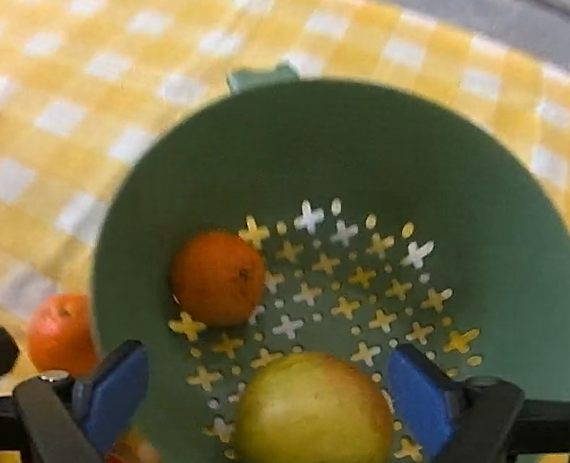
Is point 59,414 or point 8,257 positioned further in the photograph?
point 8,257

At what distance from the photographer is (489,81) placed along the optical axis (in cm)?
37.8

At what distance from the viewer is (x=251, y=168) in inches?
10.31

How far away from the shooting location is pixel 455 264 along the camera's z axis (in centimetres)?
27.3

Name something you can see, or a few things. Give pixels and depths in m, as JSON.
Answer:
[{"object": "yellow-green apple", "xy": [313, 418], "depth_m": 0.187}, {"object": "green colander", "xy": [492, 188], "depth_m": 0.242}]

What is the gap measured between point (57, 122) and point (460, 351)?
280mm

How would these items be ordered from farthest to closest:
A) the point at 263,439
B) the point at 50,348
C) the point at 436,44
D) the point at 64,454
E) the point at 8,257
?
the point at 436,44 > the point at 8,257 > the point at 50,348 > the point at 263,439 > the point at 64,454

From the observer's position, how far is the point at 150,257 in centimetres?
22.6

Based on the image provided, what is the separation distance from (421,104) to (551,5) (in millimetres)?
1251

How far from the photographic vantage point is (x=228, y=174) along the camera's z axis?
255 mm

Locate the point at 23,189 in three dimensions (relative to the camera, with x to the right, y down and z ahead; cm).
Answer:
(-15.7, -2.5, 29.7)

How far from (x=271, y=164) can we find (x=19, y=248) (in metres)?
0.149

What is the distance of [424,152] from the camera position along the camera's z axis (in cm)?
25.7

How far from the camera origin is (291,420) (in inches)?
7.41

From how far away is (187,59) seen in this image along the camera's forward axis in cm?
36.3

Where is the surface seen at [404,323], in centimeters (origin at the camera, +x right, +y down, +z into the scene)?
(6.2, 4.8, 27.3)

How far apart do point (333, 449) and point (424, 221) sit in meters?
0.140

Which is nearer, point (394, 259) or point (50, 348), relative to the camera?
point (50, 348)
